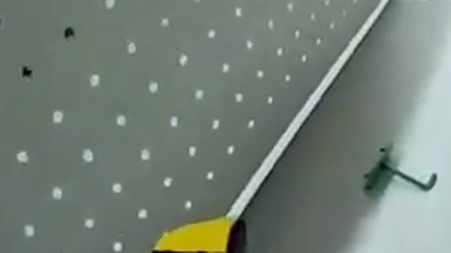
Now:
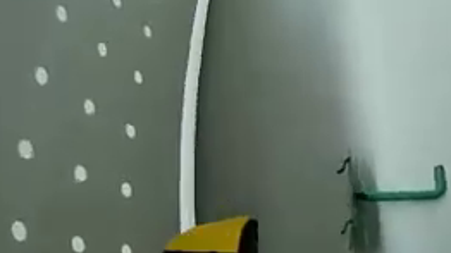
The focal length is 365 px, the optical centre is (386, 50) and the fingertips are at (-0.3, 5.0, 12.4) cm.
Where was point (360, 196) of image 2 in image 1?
[385, 166]
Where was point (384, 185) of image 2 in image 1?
[402, 168]
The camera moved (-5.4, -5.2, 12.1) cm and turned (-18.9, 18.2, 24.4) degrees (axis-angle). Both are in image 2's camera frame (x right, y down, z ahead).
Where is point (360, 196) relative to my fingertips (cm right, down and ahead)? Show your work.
In image 1: (385, 166)
Lens distortion: small
Without the rotation = (385, 166) rotated by (18.9, -18.2, -24.4) degrees = (294, 61)
Shift in y = 61 - 196 = -135 px
Pixels from centre = 61 - 50 = 11 px
Depth = (focal length * move down - pixels from centre * move ahead) / shift = (365 * (-5.2) - 11 * 12.1) / (-135) = (-1898 - 133.1) / (-135) = -2031.1 / (-135) = 15.0 cm
Right of the camera ~ -1.1 cm
Down from the camera ~ 6.4 cm
From the fingertips = (right, down, depth) - fingertips = (-1.1, 6.4, 15.0) - (-0.3, 5.0, 12.4) = (-0.8, 1.4, 2.6) cm
Is that point where the fingertips would close? no
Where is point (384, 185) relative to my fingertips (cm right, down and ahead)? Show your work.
In image 1: (402, 168)
Lens distortion: small
Without the rotation = (402, 168) rotated by (18.9, -18.2, -24.4) degrees = (310, 55)
Shift in y = 55 - 185 = -130 px
Pixels from centre = 55 - 50 = 5 px
Depth = (focal length * move down - pixels from centre * move ahead) / shift = (365 * (-5.2) - 5 * 12.1) / (-130) = (-1898 - 60.5) / (-130) = -1958.5 / (-130) = 15.1 cm
Right of the camera ~ -0.1 cm
Down from the camera ~ 5.9 cm
From the fingertips = (right, down, depth) - fingertips = (-0.1, 5.9, 15.1) - (-0.3, 5.0, 12.4) = (0.2, 0.9, 2.7) cm
Is that point where the fingertips would close? no
